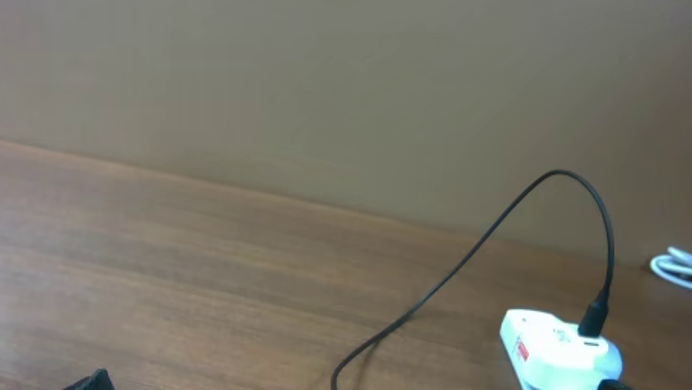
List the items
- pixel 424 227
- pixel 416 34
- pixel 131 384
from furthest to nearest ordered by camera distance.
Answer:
pixel 424 227 > pixel 416 34 > pixel 131 384

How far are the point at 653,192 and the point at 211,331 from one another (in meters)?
0.519

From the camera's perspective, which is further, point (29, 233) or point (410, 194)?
point (410, 194)

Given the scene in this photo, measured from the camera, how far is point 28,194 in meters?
0.550

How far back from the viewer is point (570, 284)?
536 millimetres

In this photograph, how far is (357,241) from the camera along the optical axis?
557mm

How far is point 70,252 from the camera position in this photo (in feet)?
1.497

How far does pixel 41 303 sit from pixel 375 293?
0.912 ft

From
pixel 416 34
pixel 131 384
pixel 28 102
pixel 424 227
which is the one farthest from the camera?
pixel 28 102

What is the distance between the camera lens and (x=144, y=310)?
394 mm

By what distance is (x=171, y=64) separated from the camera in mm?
611

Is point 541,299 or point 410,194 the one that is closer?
point 541,299

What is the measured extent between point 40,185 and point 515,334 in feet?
1.763

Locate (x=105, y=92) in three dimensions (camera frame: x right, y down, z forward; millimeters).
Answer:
(-304, -130, 636)

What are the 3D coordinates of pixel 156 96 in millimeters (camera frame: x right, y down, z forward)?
(-237, -122, 628)

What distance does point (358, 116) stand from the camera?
1.963 feet

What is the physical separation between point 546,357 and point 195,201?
0.421 m

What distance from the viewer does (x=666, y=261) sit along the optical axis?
586 millimetres

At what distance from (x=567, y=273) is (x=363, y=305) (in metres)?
0.266

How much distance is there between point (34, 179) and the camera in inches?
23.03

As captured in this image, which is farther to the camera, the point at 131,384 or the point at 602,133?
the point at 602,133

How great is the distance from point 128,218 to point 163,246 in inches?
2.85

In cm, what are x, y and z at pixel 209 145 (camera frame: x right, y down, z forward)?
(-17.4, -6.3, 64.1)
